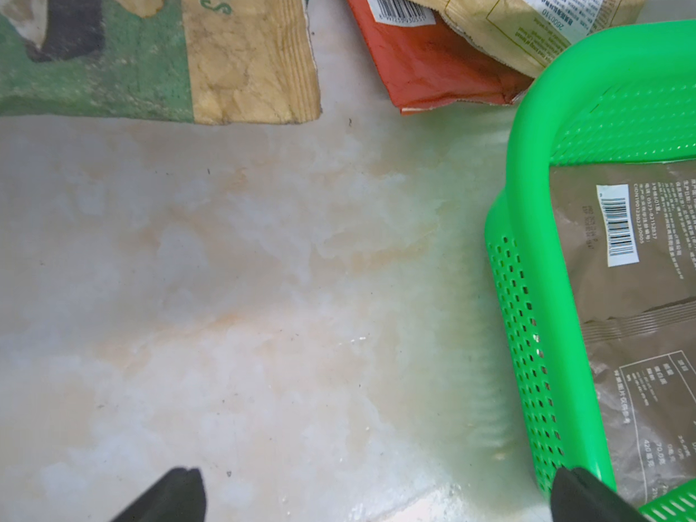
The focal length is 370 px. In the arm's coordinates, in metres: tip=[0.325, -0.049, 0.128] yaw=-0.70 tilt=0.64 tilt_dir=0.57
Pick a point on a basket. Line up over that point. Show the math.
Basket: pixel (663, 91)
Where the gripper would land: (320, 392)
Gap right in the image ~ 0.151 m
Gap up in the image ~ 0.136 m
Image right, in the arm's axes = (cos(yaw), sin(yaw)) = (cos(-0.70), sin(-0.70)) = (0.765, -0.644)
Image up, in the arm's axes = (-sin(yaw), cos(yaw)) = (0.644, 0.765)
Move = gap right * image right + gap up * image up = 0.151 * (0.765, -0.644) + 0.136 * (0.644, 0.765) = (0.203, 0.007) m
Goal = tip + move = (0.325, -0.049) + (0.203, 0.007) = (0.528, -0.042) m
Length of the move = sqrt(0.203**2 + 0.007**2) = 0.203 m
Lined up to begin with (within 0.02 m)? 0.203 >= 0.02, so no
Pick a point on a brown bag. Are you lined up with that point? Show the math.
Brown bag: pixel (678, 230)
Where the gripper would land: (320, 392)
Gap right in the image ~ 0.236 m
Gap up in the image ~ 0.091 m
Image right, in the arm's axes = (cos(yaw), sin(yaw)) = (cos(-0.70), sin(-0.70)) = (0.765, -0.644)
Image up, in the arm's axes = (-sin(yaw), cos(yaw)) = (0.644, 0.765)
Move = gap right * image right + gap up * image up = 0.236 * (0.765, -0.644) + 0.091 * (0.644, 0.765) = (0.239, -0.082) m
Goal = tip + move = (0.325, -0.049) + (0.239, -0.082) = (0.564, -0.131) m
Length of the move = sqrt(0.239**2 + (-0.082)**2) = 0.253 m
Lined up (within 0.02 m)? 0.253 >= 0.02, so no
